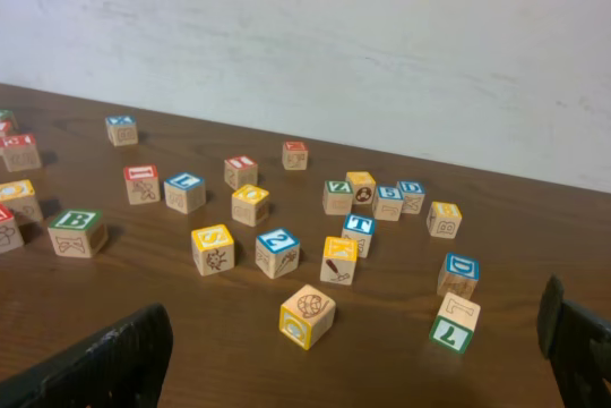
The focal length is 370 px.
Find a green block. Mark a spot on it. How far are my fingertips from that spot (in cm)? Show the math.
Where the fingertips would meet: at (352, 337), depth ≈ 9.5 cm
Green block: at (450, 334), depth ≈ 29.3 cm
Ahead = object depth - fingertip depth = 29.3 - 9.5 = 19.8 cm
Right of the fingertips ≈ 7.9 cm
Down from the fingertips ≈ 7.1 cm
Distance = √(ahead² + right² + down²) = √(19.8² + 7.9² + 7.1²) = 22.5 cm
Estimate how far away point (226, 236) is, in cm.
32.6
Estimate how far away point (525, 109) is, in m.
0.572
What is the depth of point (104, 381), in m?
0.068
